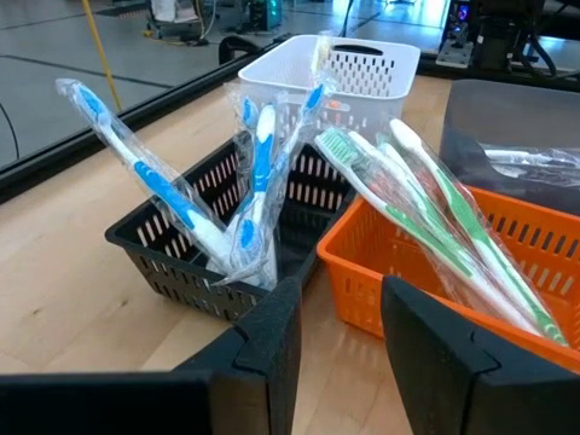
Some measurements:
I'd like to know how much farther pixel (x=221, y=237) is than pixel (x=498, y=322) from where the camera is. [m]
Approximately 0.062 m.
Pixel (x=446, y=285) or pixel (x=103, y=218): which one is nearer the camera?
Pixel (x=446, y=285).
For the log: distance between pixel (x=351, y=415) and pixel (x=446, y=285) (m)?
Approximately 0.086 m.
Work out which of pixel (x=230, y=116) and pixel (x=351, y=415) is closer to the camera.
Pixel (x=351, y=415).
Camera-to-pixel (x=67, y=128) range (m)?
Approximately 2.383 m.
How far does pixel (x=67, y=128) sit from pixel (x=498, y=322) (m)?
Approximately 2.698 m.
